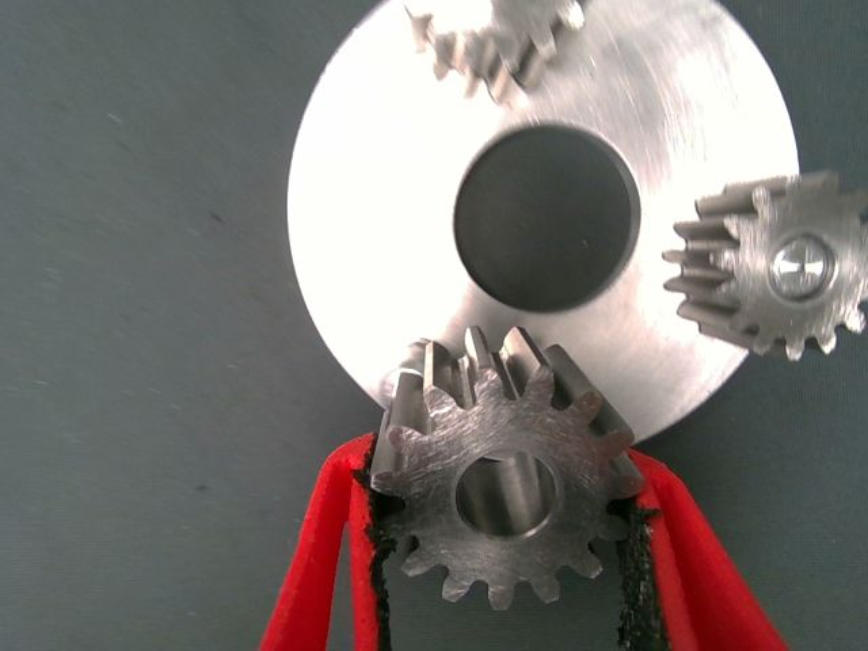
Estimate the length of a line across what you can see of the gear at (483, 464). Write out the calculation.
Actual span ~ 3.6 cm
Edges: (381, 428), (605, 507)
Span in the image = sqrt((605 - 381)**2 + (507 - 428)**2) = 238 px
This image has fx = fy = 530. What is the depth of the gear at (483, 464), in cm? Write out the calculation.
Distance = focal length * actual span / span in the image = 530 * 3.6 / 238 = 8.0 cm
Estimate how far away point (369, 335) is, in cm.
14.3
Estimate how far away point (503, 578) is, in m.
0.08
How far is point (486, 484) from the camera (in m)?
0.09
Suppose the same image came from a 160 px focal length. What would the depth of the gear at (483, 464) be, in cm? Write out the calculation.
Distance = focal length * actual span / span in the image = 160 * 3.6 / 238 = 2.4 cm
